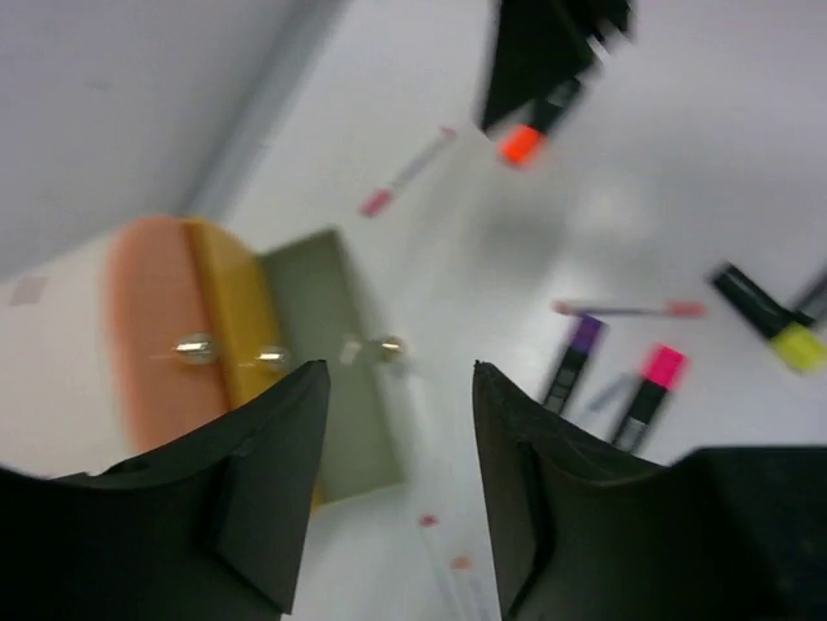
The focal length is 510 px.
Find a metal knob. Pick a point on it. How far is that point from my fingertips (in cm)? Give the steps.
Where the fingertips would meet: at (395, 374), depth: about 14.9 cm
Metal knob: at (197, 348), depth: about 28.6 cm
Forward = object depth - fingertip depth = 28.6 - 14.9 = 13.7 cm
Right of the fingertips: about -11.9 cm
Down from the fingertips: about 0.3 cm
Straight-line distance = sqrt(forward^2 + right^2 + down^2) = sqrt(13.7^2 + (-11.9)^2 + 0.3^2) = 18.1 cm
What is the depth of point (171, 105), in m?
0.523
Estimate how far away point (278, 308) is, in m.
0.419
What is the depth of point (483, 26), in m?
0.547
